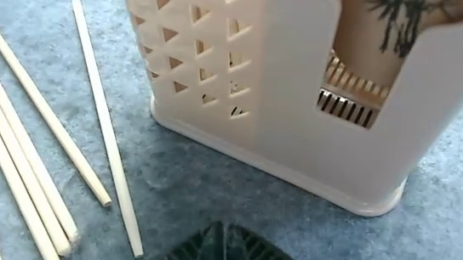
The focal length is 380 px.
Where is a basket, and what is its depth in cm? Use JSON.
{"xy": [236, 30], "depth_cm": 13.6}
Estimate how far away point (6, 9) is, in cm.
26.2
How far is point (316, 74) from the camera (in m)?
0.133
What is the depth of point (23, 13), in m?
0.260
